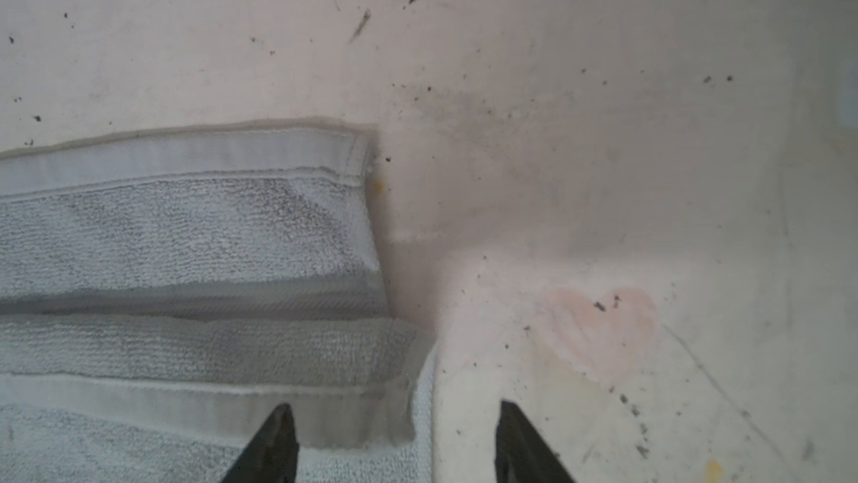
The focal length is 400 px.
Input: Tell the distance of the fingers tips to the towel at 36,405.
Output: 158 mm
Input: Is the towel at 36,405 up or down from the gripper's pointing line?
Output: down
